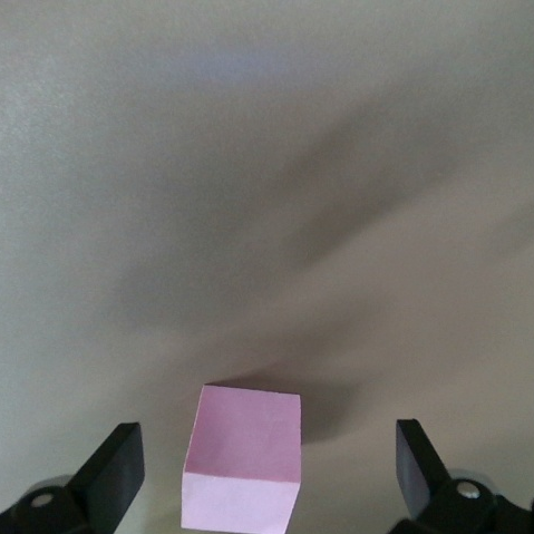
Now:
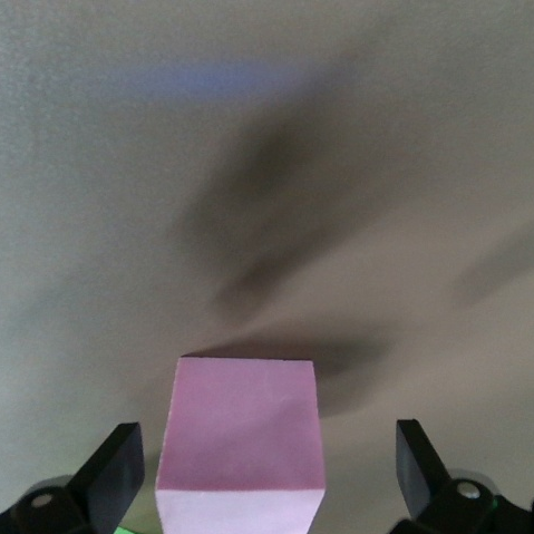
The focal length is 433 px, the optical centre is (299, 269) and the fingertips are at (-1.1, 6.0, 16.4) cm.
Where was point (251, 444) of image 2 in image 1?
[250, 448]
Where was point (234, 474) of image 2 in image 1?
[237, 466]
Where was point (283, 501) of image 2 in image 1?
[270, 491]
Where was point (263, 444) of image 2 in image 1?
[259, 448]
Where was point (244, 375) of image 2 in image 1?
[250, 400]
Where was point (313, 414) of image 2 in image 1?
[297, 432]
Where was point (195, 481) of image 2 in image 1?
[209, 468]
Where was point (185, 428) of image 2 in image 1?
[205, 433]
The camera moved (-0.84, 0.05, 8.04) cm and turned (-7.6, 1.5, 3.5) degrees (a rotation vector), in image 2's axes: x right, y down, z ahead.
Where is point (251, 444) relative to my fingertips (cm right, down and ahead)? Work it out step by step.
Match in image 1: (250, 448)
Lens distortion: small
Corrected for the turn = (250, 448) rotated by (7.6, -1.5, -3.5) degrees = (250, 387)
Disparity in y = 387 - 444 = -57 px
Pixels from centre = 387 - 269 = 118 px
Depth = (focal length * move down - pixels from centre * move ahead) / disparity = (433 * 0.05 - 118 * 8.04) / (-57) = (21.65 - 948.72) / (-57) = -927.07 / (-57) = 16.3 cm
Right of the camera = (x - centre x) * depth / focal length = (251 - 299) * 16.3 / 433 = -1.8 cm
Down from the camera = (y - centre y) * depth / focal length = (444 - 269) * 16.3 / 433 = 6.6 cm
From the fingertips = (right, down, depth) - fingertips = (-1.8, 6.6, 16.3) - (-1.1, 6.0, 16.4) = (-0.7, 0.6, -0.1) cm
Between the fingers? yes
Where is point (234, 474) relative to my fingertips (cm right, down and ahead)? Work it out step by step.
Match in image 1: (237, 466)
Lens distortion: small
Corrected for the turn = (237, 466) rotated by (7.6, -1.5, -3.5) degrees = (239, 404)
Disparity in y = 404 - 474 = -70 px
Pixels from centre = 404 - 269 = 135 px
Depth = (focal length * move down - pixels from centre * move ahead) / disparity = (433 * 0.05 - 135 * 8.04) / (-70) = (21.65 - 1085.4) / (-70) = -1063.75 / (-70) = 15.2 cm
Right of the camera = (x - centre x) * depth / focal length = (234 - 299) * 15.2 / 433 = -2.3 cm
Down from the camera = (y - centre y) * depth / focal length = (474 - 269) * 15.2 / 433 = 7.2 cm
From the fingertips = (right, down, depth) - fingertips = (-2.3, 7.2, 15.2) - (-1.1, 6.0, 16.4) = (-1.2, 1.2, -1.2) cm
Between the fingers? maybe
